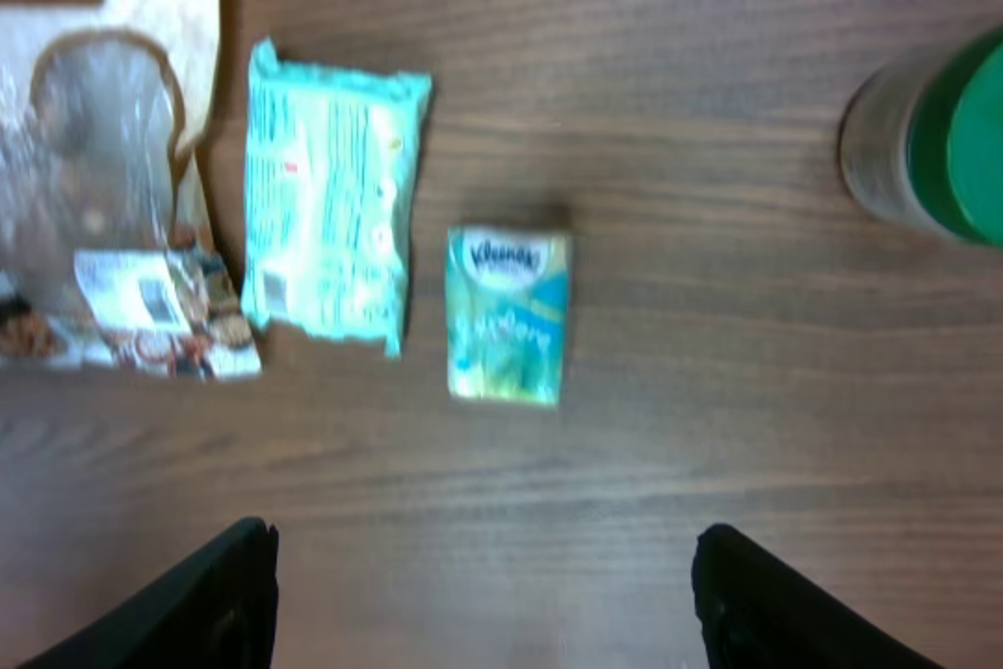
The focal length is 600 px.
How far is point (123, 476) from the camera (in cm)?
35.2
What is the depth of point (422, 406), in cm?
30.6
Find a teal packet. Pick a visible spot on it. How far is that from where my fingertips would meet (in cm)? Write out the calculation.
Where the fingertips would meet: at (500, 553), depth ≈ 9.5 cm
Teal packet: at (335, 119), depth ≈ 24.4 cm
Forward = object depth - fingertip depth = 24.4 - 9.5 = 14.9 cm
Right of the fingertips ≈ -6.8 cm
Down from the fingertips ≈ -12.1 cm
Straight-line distance = √(forward² + right² + down²) = √(14.9² + (-6.8)² + (-12.1)²) = 20.4 cm
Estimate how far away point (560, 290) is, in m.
0.250
